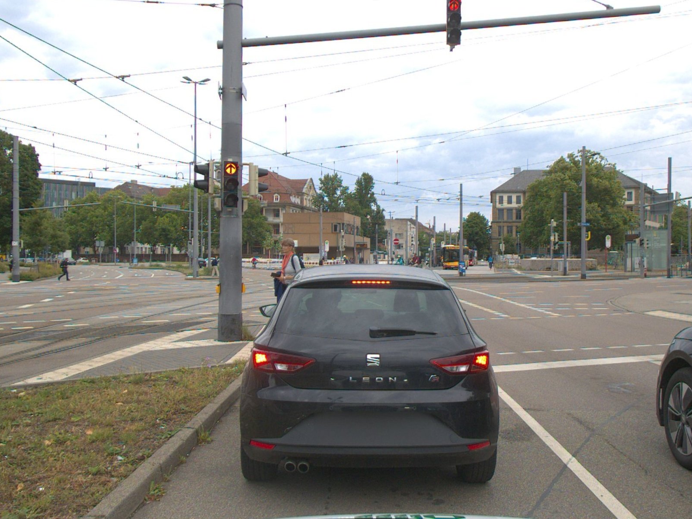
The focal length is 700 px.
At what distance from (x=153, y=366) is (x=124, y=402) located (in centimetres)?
307

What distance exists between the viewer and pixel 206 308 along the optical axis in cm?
2310

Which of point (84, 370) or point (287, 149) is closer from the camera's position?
point (84, 370)

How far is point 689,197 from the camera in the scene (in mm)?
49929

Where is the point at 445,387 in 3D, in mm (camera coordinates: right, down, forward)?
(598, 733, 4189)

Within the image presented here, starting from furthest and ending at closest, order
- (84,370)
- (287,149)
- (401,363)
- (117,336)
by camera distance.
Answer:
(287,149) → (117,336) → (84,370) → (401,363)

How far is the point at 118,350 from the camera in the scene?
1216 centimetres

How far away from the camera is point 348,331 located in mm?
4279

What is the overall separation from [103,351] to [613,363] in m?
8.31

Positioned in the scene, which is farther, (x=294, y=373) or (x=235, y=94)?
(x=235, y=94)

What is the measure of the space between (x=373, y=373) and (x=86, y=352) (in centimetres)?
909

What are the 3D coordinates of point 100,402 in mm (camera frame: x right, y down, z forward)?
(-2377, 1326, 6891)

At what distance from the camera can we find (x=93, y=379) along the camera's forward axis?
8311 mm

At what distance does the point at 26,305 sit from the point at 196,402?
69.2ft

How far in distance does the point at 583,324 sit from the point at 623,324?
109cm

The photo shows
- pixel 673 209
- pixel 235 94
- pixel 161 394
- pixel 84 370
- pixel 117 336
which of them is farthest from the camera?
pixel 673 209

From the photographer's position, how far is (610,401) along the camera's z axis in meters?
7.62

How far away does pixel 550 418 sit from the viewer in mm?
6916

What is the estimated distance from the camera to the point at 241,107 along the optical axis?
13.1 m

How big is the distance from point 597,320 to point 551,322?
1.87 meters

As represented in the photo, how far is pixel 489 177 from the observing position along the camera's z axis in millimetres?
36058

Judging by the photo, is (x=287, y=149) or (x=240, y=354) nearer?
(x=240, y=354)

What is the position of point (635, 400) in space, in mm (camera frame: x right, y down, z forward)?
(3245, 1505, 7723)
